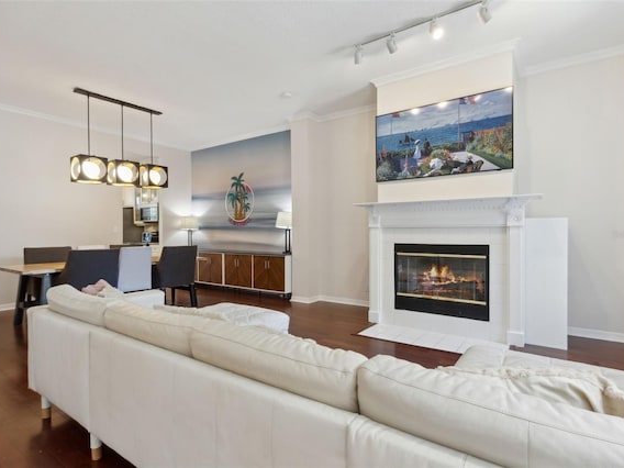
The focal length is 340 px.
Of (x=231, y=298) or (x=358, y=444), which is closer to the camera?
(x=358, y=444)

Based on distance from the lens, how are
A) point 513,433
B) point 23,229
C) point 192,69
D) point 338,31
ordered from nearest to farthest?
point 513,433 → point 338,31 → point 192,69 → point 23,229

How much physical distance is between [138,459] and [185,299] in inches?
171

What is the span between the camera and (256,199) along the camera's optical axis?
6380 millimetres

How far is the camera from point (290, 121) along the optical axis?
18.4ft

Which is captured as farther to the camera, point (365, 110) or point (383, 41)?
point (365, 110)

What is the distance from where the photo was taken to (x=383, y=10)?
2.91m

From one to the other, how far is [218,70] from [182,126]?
233cm

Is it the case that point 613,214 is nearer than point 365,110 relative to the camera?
Yes

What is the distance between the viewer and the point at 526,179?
13.1 ft

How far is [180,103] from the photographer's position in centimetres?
486

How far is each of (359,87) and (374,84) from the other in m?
0.21

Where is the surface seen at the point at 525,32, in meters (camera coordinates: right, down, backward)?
(2.00, -1.89, -3.27)

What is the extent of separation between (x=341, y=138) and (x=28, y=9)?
12.7 ft

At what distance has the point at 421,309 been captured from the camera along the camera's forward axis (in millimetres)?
4048

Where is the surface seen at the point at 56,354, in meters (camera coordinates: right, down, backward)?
(-1.46, 0.69, -1.89)

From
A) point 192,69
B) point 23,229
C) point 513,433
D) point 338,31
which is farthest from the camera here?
point 23,229

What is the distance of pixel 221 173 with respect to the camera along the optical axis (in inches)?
271

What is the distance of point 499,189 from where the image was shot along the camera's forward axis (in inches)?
141

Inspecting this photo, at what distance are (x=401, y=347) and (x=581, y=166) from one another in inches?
107

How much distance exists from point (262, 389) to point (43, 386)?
1.79 metres

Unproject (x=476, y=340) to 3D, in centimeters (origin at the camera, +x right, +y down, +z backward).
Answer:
(172, 112, -364)

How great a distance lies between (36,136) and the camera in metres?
5.09
